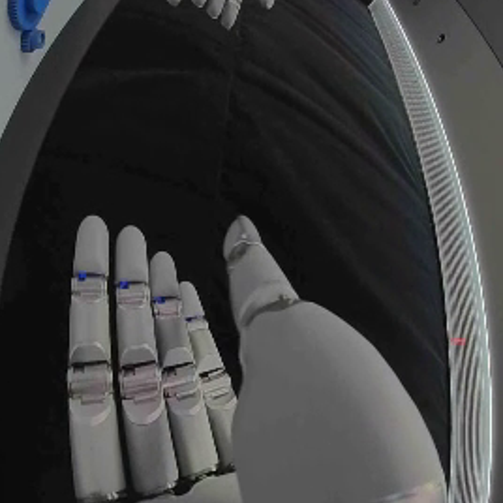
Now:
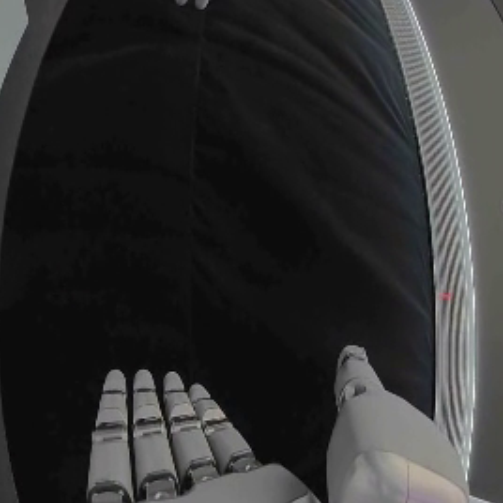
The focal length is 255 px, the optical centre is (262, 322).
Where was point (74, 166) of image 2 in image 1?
[102, 166]
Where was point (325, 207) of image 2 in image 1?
[344, 244]
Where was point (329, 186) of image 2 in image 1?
[347, 225]
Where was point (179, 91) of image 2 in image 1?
[209, 117]
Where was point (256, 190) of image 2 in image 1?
[279, 219]
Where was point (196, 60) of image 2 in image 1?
[225, 93]
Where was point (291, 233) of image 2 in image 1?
[312, 265]
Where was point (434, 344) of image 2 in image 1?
[448, 391]
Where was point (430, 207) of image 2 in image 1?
[441, 260]
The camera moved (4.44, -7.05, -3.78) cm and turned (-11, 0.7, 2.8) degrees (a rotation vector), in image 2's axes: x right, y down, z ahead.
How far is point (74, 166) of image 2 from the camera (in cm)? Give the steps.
Same point in image 1: (102, 166)
Lens distortion: too large to triangulate
Estimated depth: about 46.6 cm
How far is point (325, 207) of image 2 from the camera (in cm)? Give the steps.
Same point in image 1: (344, 244)
Lens distortion: too large to triangulate
Estimated depth: about 83.6 cm
